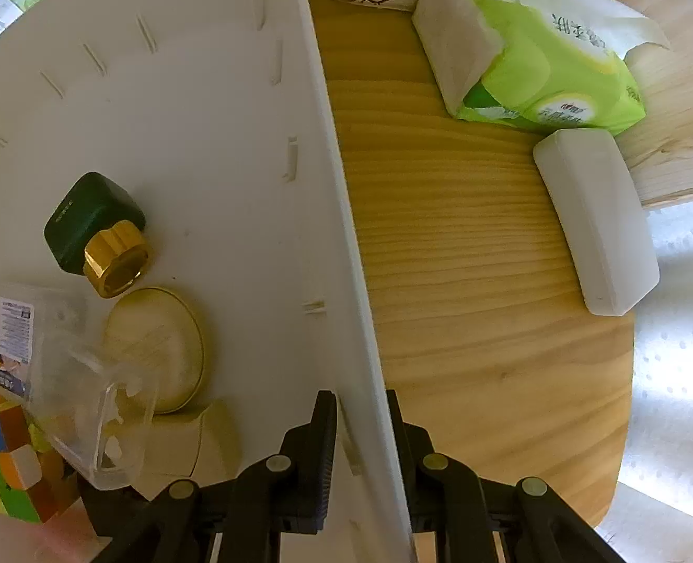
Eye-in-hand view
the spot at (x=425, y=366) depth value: 16 centimeters
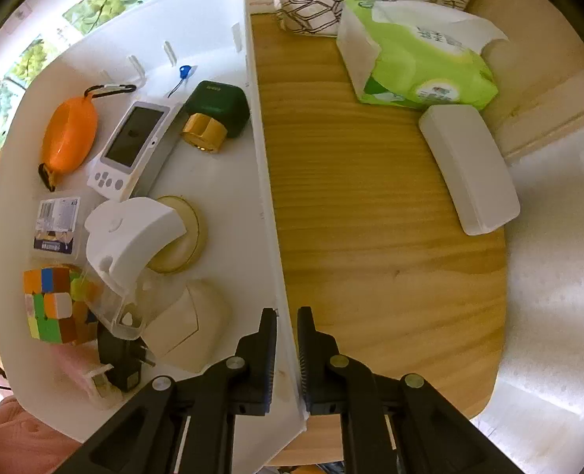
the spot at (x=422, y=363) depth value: 15 centimeters
